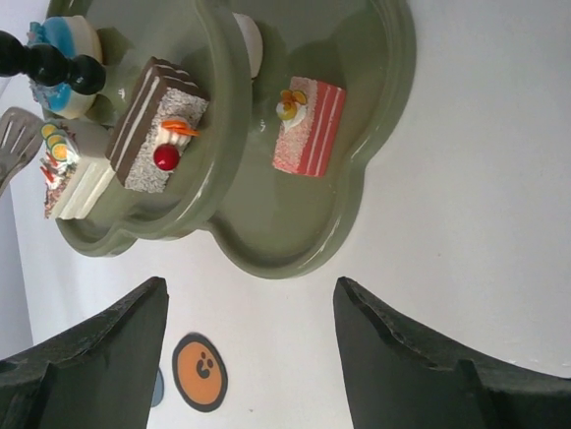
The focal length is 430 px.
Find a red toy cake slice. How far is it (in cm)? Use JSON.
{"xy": [311, 105], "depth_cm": 28.7}
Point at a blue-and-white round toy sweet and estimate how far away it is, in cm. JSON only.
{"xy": [65, 31], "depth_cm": 27.2}
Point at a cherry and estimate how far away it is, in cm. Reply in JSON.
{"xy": [166, 154], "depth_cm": 21.1}
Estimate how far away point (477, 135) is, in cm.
24.8
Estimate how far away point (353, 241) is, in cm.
31.1
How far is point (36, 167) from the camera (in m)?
0.74
